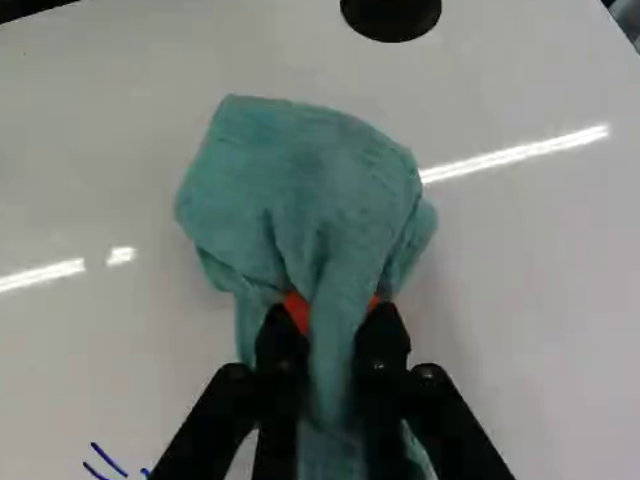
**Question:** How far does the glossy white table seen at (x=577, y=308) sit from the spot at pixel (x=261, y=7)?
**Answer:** 35.2 cm

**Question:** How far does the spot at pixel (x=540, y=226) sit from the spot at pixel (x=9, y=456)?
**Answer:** 38.1 cm

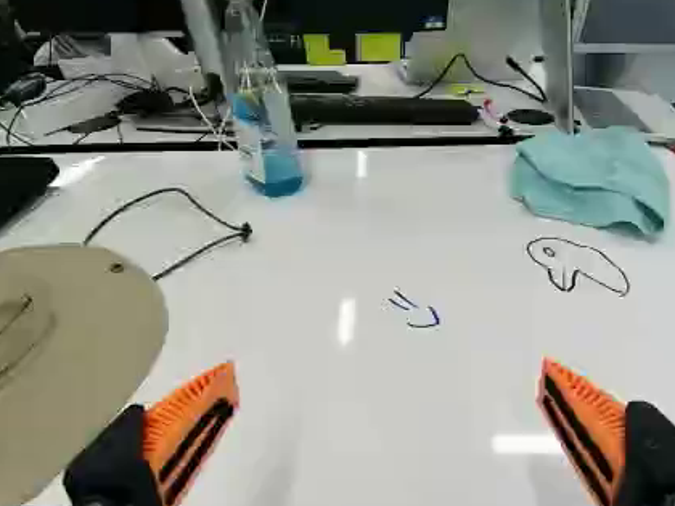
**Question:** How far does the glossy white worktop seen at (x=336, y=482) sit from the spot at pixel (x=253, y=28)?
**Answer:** 41.3 cm

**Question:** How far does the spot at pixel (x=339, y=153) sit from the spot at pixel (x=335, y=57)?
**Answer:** 24.6 cm

